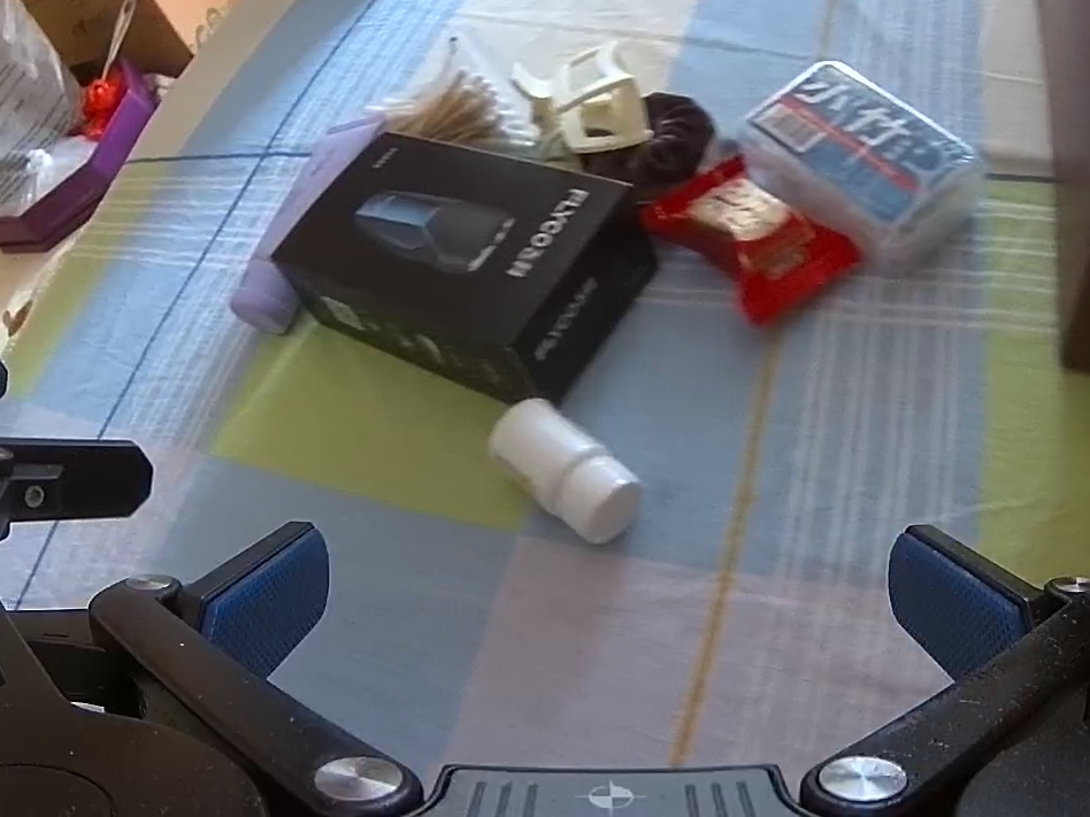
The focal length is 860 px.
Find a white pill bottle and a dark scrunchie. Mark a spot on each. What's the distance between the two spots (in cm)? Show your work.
White pill bottle: pixel (565, 471), depth ≈ 26.1 cm
Dark scrunchie: pixel (676, 129), depth ≈ 33.5 cm
Offset across the image ≈ 12.9 cm
Depth offset = 33.5 − 26.1 = 7.4 cm
Distance = √(offset across the image² + depth offset²) = √(12.9² + 7.4²) = 14.9 cm
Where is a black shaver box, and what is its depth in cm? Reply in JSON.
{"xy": [468, 260], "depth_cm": 29.9}
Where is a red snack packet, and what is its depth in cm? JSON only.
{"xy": [751, 238], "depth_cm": 29.8}
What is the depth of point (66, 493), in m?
0.165
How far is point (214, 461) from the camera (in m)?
0.328
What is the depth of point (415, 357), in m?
0.323
